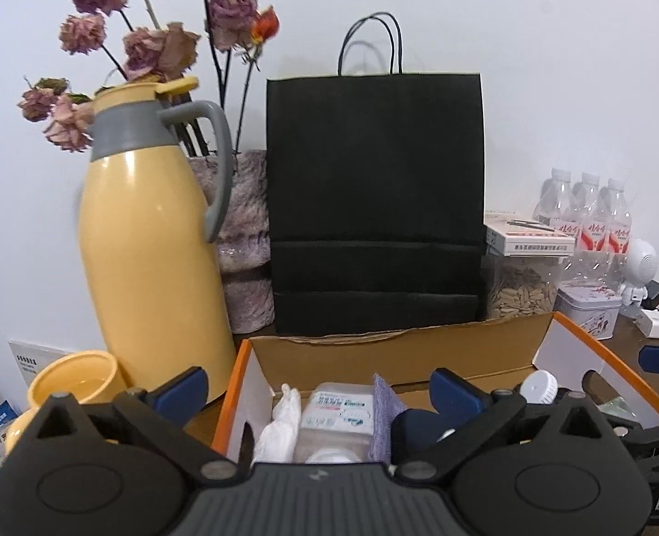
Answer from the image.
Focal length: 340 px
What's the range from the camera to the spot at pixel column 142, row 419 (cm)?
7.2
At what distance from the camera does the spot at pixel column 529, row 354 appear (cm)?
32.7
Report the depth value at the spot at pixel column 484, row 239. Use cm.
37.0
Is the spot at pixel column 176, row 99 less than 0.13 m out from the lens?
No.
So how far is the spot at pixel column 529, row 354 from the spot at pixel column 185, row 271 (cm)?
36.7
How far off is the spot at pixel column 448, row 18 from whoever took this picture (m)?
0.385
